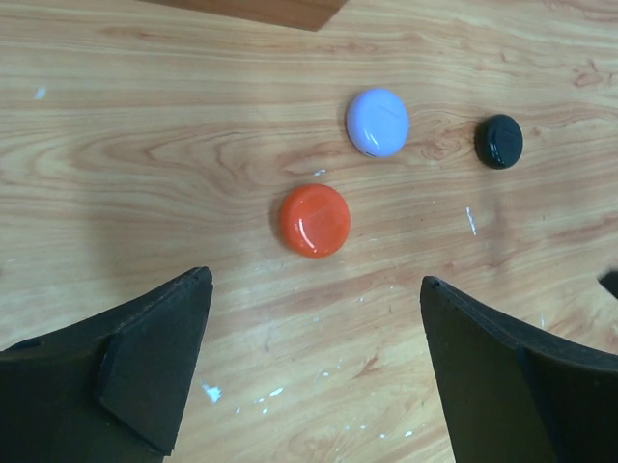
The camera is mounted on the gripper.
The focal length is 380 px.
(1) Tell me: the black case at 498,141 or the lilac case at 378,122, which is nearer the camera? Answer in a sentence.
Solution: The nearer to the camera, of the black case at 498,141 and the lilac case at 378,122, is the lilac case.
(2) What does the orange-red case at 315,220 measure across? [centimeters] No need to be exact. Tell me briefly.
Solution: Measured across, the orange-red case at 315,220 comes to 5 cm.
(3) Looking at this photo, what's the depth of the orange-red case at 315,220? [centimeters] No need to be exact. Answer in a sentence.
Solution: Measured from the camera, the orange-red case at 315,220 is 24 cm away.
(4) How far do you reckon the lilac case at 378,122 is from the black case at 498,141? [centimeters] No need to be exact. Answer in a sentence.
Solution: The lilac case at 378,122 and the black case at 498,141 sit about 13 cm from each other.
